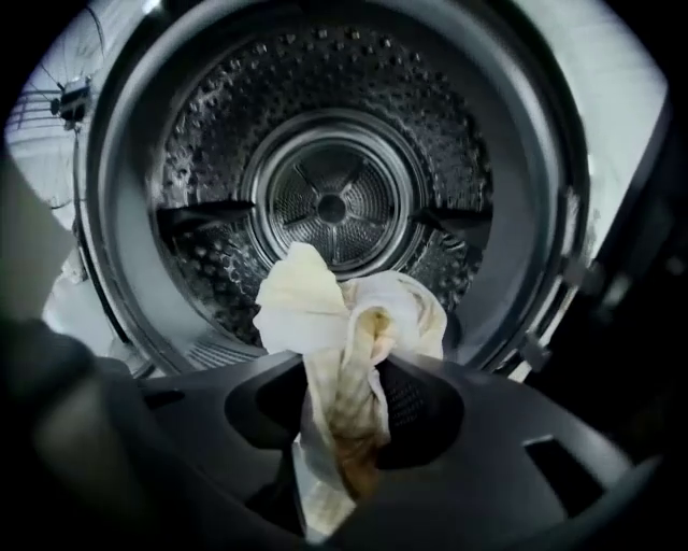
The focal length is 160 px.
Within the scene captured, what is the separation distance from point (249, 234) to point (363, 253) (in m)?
0.381

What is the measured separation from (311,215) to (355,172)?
192 mm

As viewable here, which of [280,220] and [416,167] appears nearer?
[416,167]

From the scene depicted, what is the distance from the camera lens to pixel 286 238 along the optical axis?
1.723 ft

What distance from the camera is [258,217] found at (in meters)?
0.481

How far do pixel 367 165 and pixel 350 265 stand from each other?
32.2 cm

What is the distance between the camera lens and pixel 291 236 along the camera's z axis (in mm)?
526

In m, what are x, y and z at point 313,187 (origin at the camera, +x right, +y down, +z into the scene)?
(-0.106, -0.258, 0.471)

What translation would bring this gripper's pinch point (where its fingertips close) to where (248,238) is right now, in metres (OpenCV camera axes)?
(-0.310, -0.156, 0.366)

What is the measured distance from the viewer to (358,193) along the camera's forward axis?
18.69 inches

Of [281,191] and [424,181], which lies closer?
[424,181]

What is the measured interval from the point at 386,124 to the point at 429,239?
1.161ft

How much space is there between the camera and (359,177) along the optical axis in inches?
17.89

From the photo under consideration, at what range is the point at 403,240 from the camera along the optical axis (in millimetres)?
492

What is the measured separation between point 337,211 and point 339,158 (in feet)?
0.532

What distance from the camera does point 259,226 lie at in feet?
1.601

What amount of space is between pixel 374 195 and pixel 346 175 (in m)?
0.104

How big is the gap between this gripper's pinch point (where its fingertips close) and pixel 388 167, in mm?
496

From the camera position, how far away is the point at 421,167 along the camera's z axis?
39.1cm

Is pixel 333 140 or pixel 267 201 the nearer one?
pixel 333 140

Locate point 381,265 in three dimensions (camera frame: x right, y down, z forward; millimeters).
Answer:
(112, -17, 534)

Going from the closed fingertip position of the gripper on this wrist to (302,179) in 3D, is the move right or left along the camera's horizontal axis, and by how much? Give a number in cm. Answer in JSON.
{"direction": "left", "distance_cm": 13.2}

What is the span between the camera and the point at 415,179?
1.362ft

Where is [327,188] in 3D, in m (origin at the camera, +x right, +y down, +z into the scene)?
(-0.062, -0.253, 0.473)
